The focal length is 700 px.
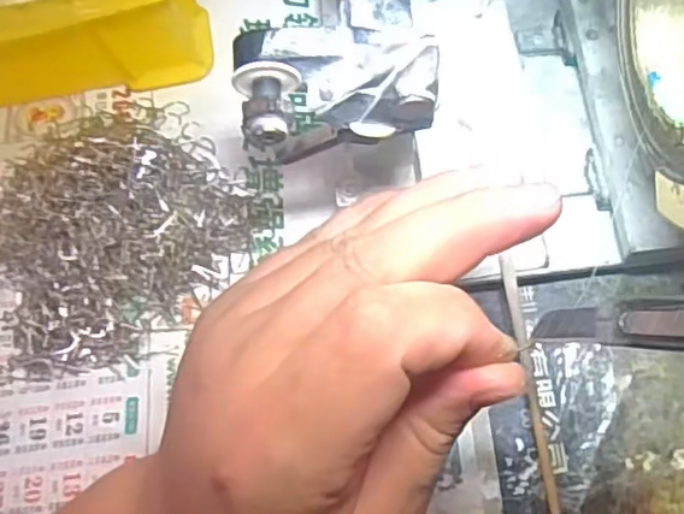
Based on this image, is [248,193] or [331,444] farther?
[248,193]

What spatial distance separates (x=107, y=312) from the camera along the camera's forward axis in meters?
0.314

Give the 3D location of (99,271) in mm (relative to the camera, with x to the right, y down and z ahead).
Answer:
(-101, 4, 318)

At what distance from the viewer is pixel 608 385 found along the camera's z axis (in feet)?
0.948

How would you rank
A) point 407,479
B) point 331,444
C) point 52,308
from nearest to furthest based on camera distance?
point 331,444
point 407,479
point 52,308

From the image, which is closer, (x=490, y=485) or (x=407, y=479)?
(x=407, y=479)

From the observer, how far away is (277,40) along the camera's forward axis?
7.85 inches

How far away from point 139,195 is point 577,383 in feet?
0.683

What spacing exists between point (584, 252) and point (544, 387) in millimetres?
59

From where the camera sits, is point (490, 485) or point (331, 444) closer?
point (331, 444)

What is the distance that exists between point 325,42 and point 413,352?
97 mm

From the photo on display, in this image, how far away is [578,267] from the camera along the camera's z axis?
11.31 inches

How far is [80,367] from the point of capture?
1.034 ft

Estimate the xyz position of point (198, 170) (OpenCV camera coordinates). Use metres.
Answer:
(-0.064, -0.041, 0.333)

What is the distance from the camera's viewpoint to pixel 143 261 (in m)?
0.318

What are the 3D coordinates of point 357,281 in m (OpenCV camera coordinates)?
(0.005, 0.005, 0.168)

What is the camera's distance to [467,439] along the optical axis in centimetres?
29.2

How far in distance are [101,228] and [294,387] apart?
19.0 cm

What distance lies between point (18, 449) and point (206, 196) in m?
0.125

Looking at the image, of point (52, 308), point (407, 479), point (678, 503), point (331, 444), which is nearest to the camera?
point (331, 444)

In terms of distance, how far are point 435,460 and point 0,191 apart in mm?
250

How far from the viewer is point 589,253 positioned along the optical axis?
28.8 centimetres

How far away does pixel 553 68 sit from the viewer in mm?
313
